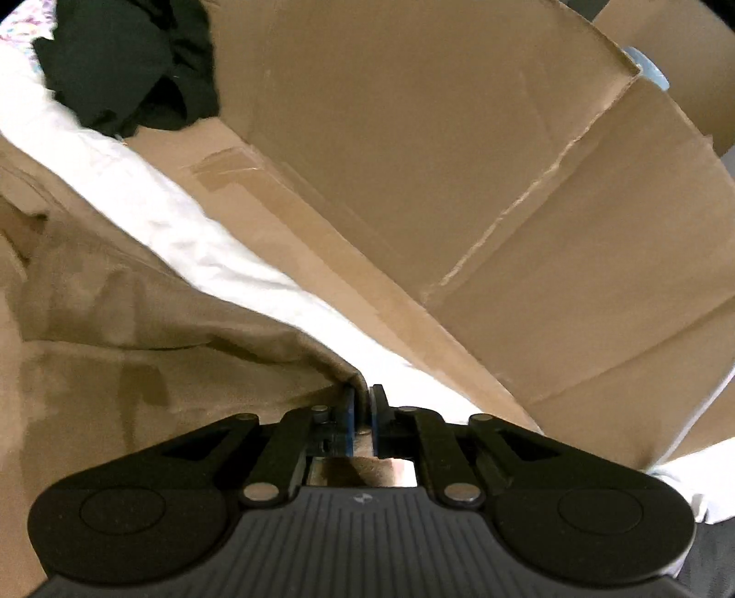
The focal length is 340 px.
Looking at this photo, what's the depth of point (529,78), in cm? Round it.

about 13 centimeters

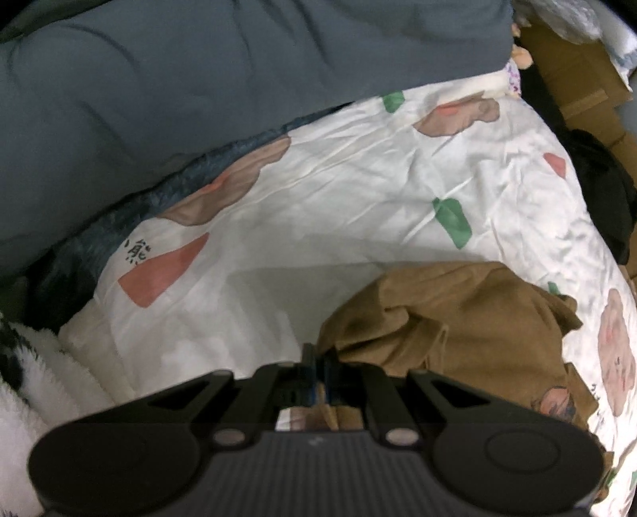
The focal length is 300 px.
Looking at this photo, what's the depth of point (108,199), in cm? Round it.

about 23 centimeters

